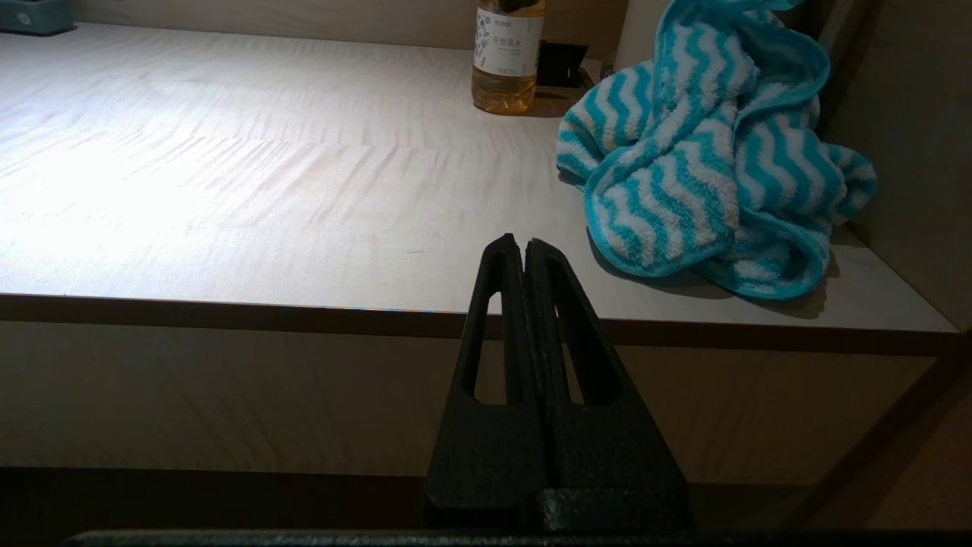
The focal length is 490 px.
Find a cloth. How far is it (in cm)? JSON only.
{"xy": [720, 191], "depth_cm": 27.7}
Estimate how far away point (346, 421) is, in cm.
31.6
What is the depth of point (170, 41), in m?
0.616
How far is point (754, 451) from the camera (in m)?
0.345
